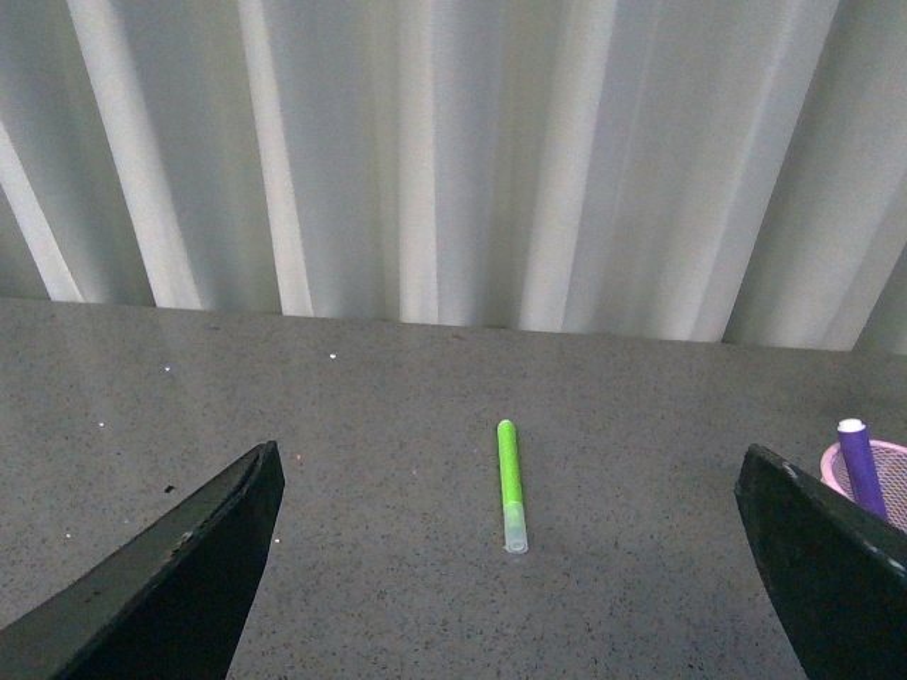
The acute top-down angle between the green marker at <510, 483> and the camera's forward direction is 0°.
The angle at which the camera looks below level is 31°.
